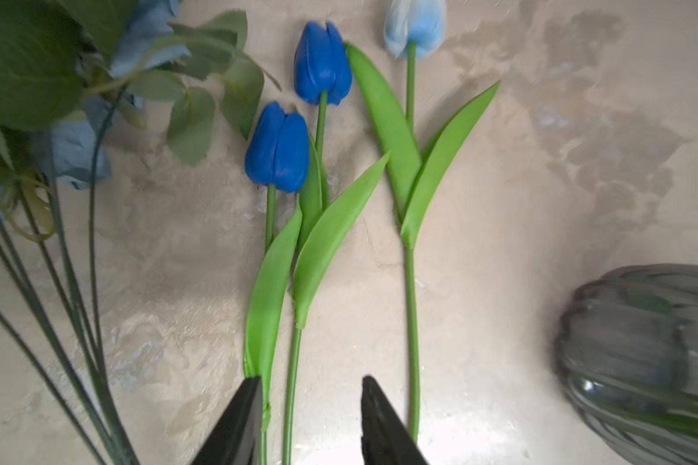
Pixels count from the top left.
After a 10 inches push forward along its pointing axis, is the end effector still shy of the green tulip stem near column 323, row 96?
no
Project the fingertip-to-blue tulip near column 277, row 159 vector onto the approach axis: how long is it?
3.6 inches
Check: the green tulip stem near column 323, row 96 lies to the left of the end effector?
no
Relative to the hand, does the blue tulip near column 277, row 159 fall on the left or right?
left
